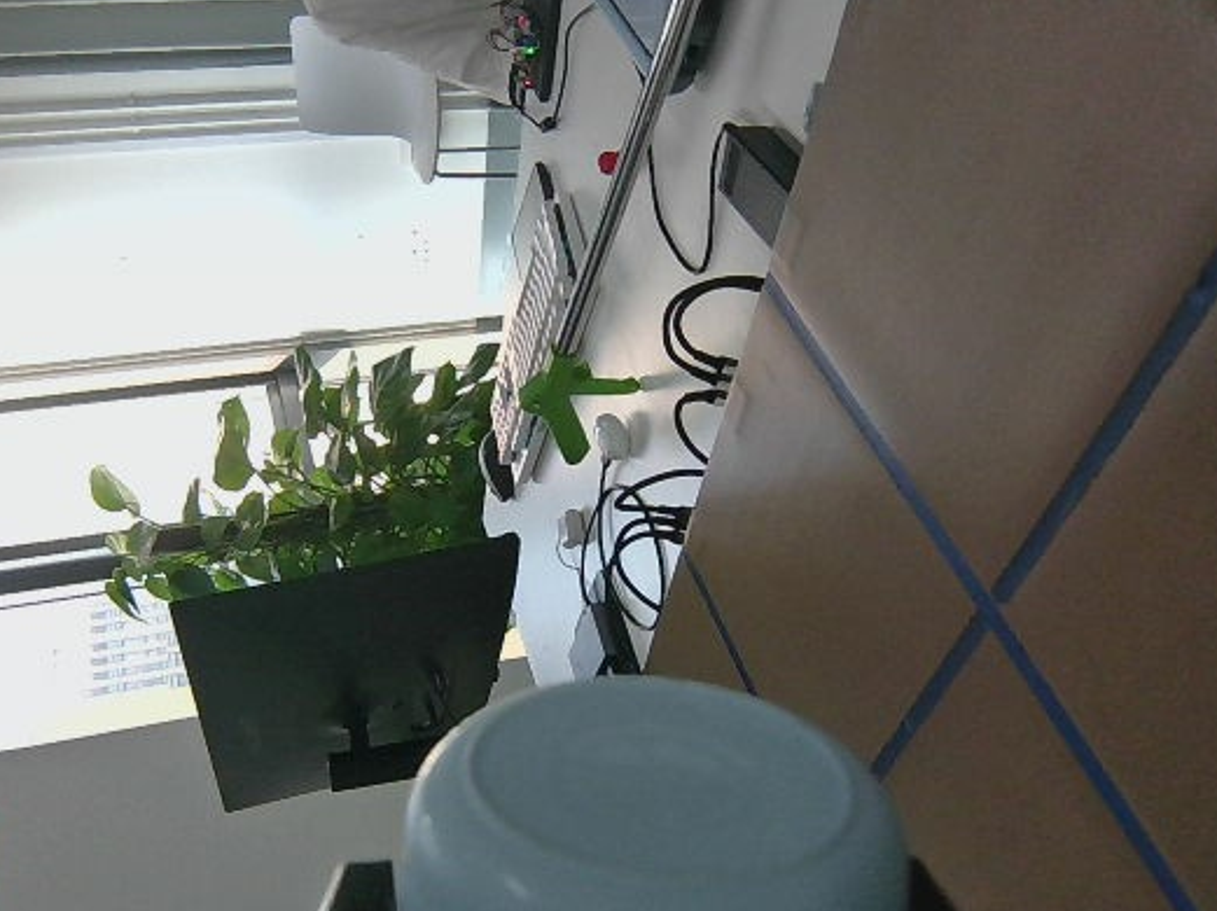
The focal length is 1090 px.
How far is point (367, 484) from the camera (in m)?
3.119
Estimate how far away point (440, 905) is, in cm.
11.4
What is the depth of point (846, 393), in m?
0.557
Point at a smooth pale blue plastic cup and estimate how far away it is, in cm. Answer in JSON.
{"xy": [652, 870], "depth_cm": 10.8}
